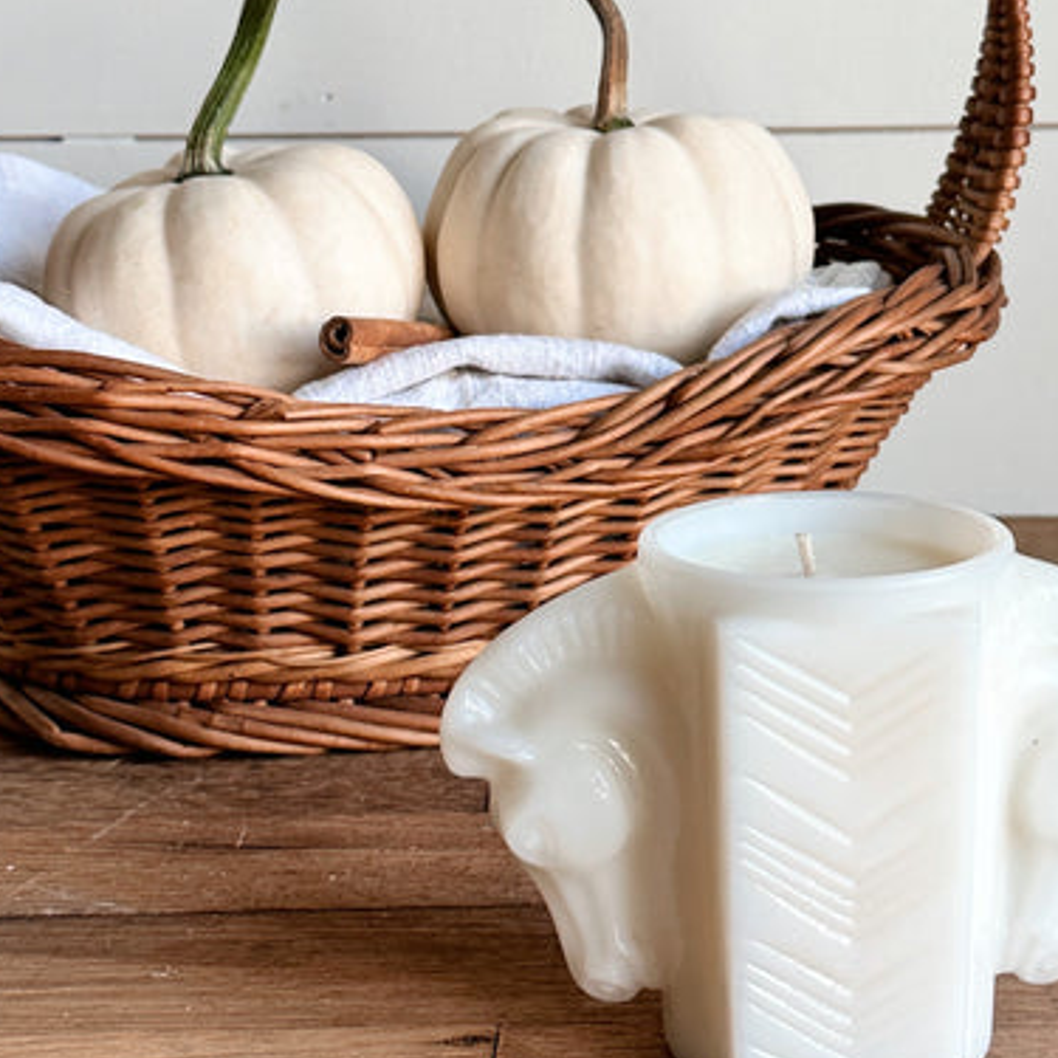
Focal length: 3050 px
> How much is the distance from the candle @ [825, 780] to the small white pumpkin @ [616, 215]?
0.244m
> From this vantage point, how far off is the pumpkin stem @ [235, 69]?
0.761m
